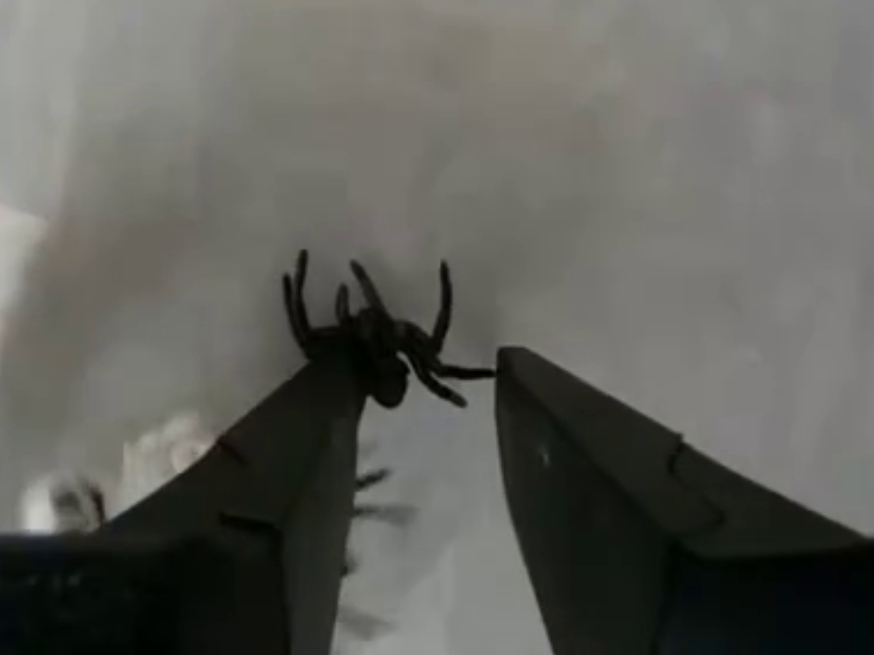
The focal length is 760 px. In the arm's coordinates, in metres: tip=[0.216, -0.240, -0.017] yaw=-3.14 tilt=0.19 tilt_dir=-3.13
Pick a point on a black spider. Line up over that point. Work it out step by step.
Black spider: at (371, 329)
Where the gripper would land: (423, 379)
Offset right in the picture ≈ -0.011 m
Offset up in the picture ≈ 0.017 m
Picture right, in the arm's axes = (cos(yaw), sin(yaw)) = (cos(-3.14), sin(-3.14)) = (-1.000, -0.002)
Picture up, in the arm's axes = (-sin(yaw), cos(yaw)) = (0.002, -1.000)
Move = offset right × picture right + offset up × picture up = -0.011 × (-1.000, -0.002) + 0.017 × (0.002, -1.000) = (0.011, -0.017) m
Target = tip + move = (0.216, -0.240) + (0.011, -0.017) = (0.227, -0.257) m
Distance to move = √(0.011² + (-0.017)²) = 0.02025 m
Already lined up (within 0.02 m)? 0.02025 ≥ 0.02, so no
